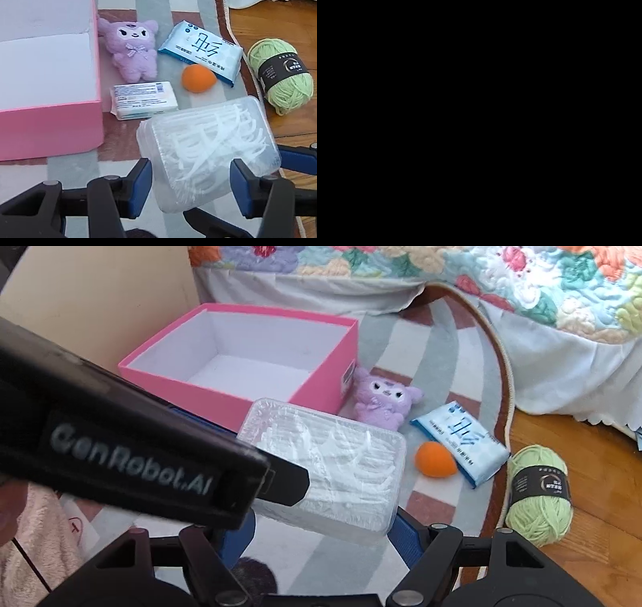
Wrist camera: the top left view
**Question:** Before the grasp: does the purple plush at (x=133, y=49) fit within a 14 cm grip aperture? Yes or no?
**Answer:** Yes

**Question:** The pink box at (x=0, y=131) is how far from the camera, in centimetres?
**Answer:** Approximately 22.4 cm

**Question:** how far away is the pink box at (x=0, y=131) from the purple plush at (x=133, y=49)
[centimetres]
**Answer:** Approximately 20.8 cm

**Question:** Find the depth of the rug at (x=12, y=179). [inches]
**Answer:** Approximately 10.6 in

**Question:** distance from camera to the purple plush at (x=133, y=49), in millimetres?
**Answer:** Approximately 373 mm

